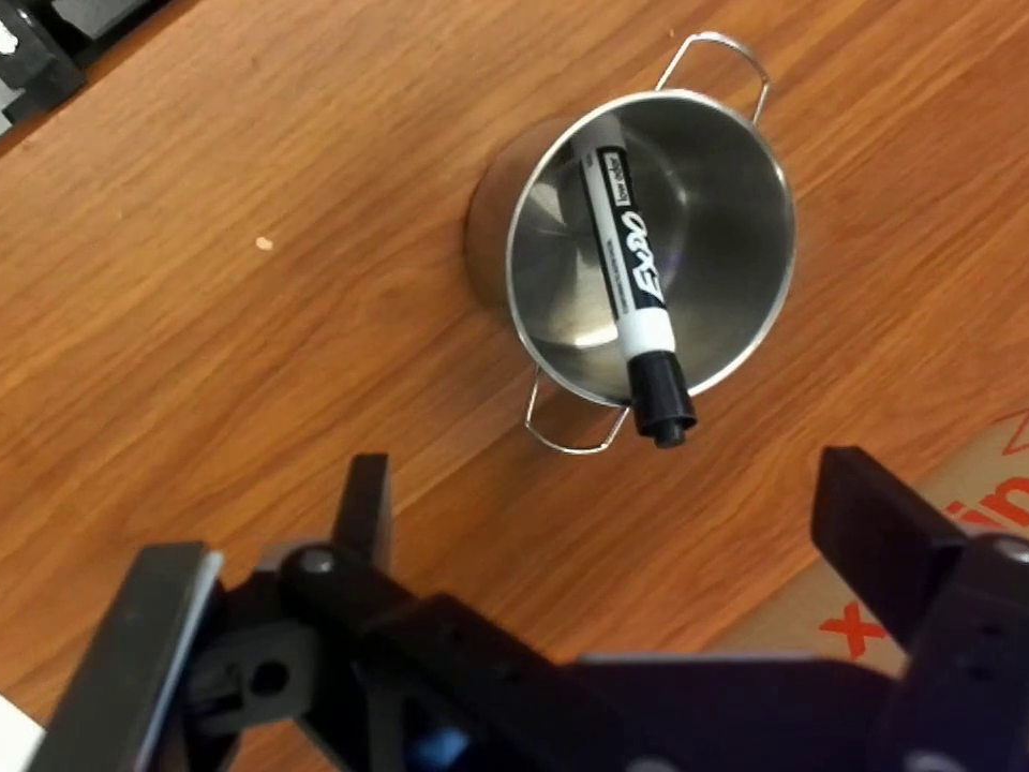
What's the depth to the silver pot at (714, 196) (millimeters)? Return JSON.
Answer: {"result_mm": 268}
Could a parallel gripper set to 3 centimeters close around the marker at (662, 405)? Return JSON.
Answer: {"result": true}
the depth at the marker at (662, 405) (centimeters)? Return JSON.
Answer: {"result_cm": 23.1}
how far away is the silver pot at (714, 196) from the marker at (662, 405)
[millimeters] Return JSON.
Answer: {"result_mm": 84}
